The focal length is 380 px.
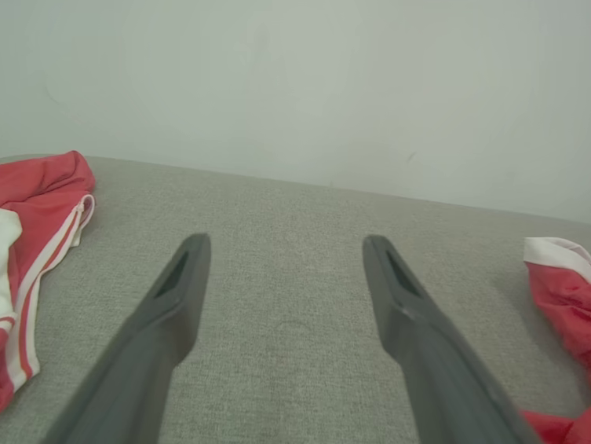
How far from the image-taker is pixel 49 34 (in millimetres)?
531

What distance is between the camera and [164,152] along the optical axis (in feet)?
2.032

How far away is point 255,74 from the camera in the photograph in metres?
0.573

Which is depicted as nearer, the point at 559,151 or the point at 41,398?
the point at 41,398

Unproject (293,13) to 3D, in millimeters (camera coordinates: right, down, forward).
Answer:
(-2, -292, 539)

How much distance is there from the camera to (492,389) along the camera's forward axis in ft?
0.207

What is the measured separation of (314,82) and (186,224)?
1.162 ft

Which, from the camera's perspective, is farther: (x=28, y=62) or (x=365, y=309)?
(x=28, y=62)

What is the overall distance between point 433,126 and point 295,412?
54.3 cm

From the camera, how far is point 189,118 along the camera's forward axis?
0.596 metres

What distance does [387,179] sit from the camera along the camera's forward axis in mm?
661

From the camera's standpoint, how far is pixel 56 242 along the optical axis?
26.9 centimetres

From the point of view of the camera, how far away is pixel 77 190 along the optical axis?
328 millimetres

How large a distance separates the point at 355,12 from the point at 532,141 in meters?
0.361

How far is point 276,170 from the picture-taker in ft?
2.108

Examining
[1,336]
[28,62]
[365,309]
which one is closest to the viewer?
[1,336]

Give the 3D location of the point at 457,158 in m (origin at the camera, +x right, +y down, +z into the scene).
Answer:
(0.269, -0.106, 0.649)

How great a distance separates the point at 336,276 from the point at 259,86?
390 millimetres

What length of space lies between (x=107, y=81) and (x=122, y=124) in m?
0.067

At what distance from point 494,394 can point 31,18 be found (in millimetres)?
694

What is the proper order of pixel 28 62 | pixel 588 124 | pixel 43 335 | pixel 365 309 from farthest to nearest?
pixel 588 124
pixel 28 62
pixel 365 309
pixel 43 335

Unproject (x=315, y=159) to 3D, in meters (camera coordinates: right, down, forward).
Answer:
(0.034, -0.104, 0.638)
